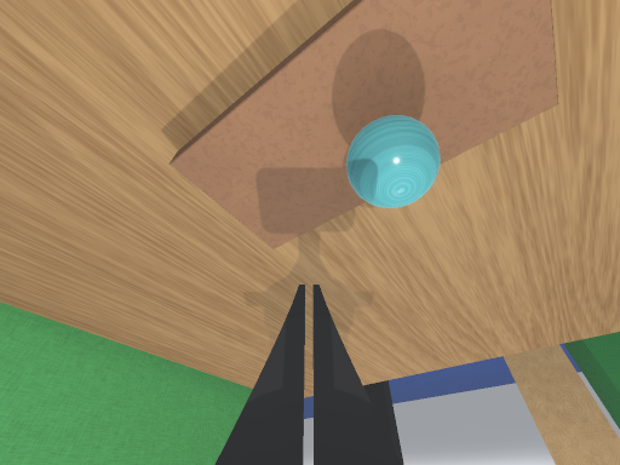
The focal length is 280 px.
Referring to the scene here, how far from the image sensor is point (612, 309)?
15.95 inches

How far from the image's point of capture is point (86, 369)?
1.408 ft

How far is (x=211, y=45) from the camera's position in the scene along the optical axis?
172 millimetres

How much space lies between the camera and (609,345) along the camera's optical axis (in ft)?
3.87

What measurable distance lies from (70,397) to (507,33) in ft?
2.05

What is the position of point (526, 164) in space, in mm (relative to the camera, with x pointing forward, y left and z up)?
(232, -182, 58)

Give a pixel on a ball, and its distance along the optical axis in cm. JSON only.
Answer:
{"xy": [392, 161], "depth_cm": 14.9}

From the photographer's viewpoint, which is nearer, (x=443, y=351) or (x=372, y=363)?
(x=443, y=351)

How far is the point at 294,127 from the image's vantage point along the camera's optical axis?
0.19m

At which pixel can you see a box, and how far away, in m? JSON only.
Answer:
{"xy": [360, 81], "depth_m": 0.168}

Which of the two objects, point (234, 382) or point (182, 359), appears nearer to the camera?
point (182, 359)

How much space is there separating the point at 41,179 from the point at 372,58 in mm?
288

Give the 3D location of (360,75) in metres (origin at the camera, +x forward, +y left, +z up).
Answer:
(0.166, -0.030, 0.094)

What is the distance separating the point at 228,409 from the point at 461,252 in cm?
57.4

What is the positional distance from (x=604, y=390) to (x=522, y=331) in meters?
1.46

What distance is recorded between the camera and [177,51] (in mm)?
174

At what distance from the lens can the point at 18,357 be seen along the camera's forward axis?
37.6 cm

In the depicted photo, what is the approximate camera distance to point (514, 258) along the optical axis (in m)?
0.32

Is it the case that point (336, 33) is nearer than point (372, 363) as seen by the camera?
Yes
